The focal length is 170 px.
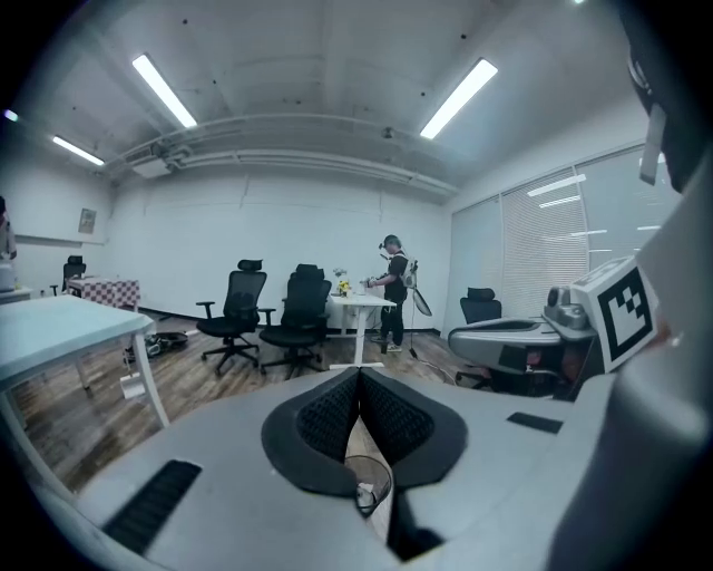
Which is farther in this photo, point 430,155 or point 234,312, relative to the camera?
point 430,155

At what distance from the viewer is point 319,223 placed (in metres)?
2.725

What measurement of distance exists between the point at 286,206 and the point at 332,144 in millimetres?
1401

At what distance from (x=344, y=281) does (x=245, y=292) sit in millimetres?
1288

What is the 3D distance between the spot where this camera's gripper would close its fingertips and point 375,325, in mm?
2990

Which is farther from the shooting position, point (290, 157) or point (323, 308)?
point (290, 157)

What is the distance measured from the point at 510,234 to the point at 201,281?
4800 millimetres

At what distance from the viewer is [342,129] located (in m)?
2.077

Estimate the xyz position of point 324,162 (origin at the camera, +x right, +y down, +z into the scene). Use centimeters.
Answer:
(-50.2, -185.5, 218.2)

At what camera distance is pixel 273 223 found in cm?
257.1

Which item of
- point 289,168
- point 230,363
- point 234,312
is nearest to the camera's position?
point 230,363

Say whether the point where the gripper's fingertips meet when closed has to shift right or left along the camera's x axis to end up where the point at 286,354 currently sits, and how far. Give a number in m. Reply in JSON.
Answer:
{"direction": "left", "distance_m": 0.872}

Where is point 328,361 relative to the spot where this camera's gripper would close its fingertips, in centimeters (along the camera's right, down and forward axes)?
(-35.7, 83.9, 173.1)

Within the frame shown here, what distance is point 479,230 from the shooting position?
7.399 feet

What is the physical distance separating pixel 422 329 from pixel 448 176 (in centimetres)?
311.1

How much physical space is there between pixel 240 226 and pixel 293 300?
185.3cm

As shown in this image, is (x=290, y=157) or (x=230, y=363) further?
(x=290, y=157)

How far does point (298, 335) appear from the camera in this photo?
1.412 m

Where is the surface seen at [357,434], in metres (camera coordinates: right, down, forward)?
(-0.007, 0.970, 0.882)

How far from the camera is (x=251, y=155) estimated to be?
1952 millimetres

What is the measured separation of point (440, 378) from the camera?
1.587 metres

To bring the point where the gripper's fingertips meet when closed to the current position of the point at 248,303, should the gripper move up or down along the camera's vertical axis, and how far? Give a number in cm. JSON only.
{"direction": "down", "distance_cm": 15.7}

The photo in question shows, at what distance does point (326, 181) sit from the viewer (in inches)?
107.14

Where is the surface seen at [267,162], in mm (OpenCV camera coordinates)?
(-1413, -1931, 2107)

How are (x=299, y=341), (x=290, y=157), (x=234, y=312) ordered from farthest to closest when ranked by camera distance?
(x=290, y=157) → (x=234, y=312) → (x=299, y=341)

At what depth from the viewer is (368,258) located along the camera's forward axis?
2.907 metres

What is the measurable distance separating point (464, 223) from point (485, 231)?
555 mm
